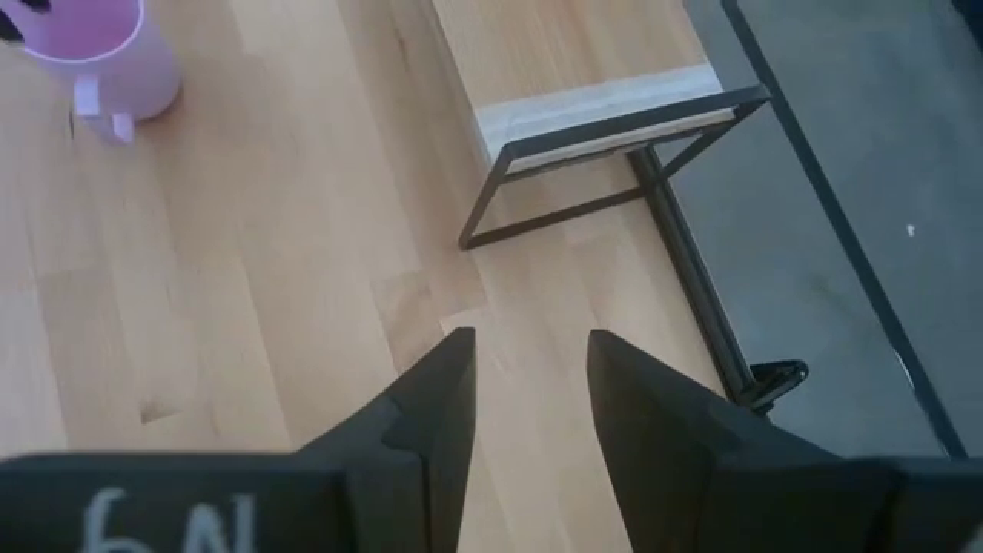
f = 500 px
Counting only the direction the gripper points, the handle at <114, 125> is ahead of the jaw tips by 12.2 inches.
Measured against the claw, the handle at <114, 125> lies left.
